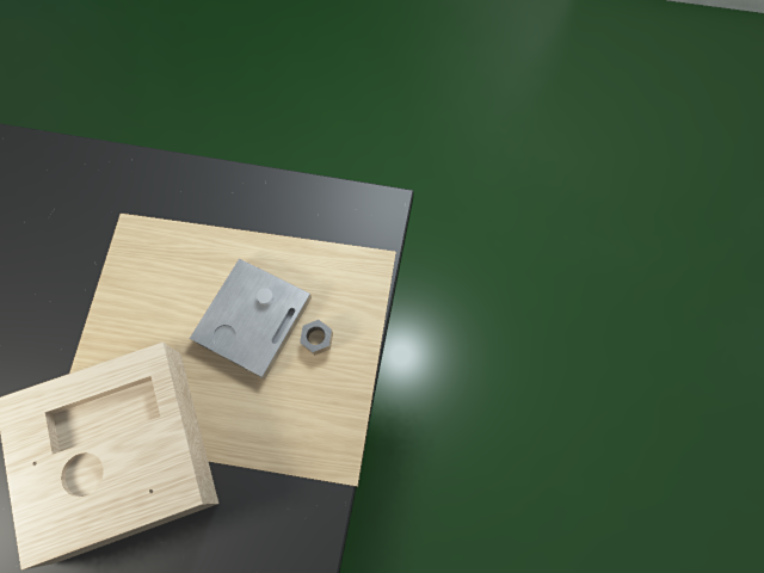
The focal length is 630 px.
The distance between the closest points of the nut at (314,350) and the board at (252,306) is 13 millimeters.
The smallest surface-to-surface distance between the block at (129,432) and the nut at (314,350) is 155 millimeters.
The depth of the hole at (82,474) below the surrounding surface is 11 millimeters.
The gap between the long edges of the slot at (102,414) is 52 millimeters.
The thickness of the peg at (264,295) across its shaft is 21 millimeters.
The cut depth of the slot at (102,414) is 19 millimeters.
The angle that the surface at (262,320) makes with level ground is 0 degrees.
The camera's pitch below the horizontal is 71 degrees.
